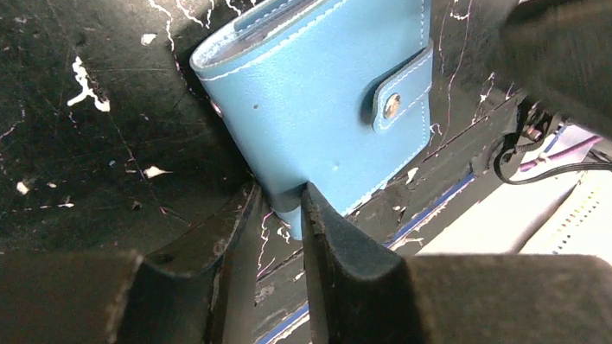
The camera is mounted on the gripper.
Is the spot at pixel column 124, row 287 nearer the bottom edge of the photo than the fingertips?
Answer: Yes.
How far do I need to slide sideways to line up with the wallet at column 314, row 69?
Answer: Right: 0.4 inches.
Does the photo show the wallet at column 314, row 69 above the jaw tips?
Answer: Yes.
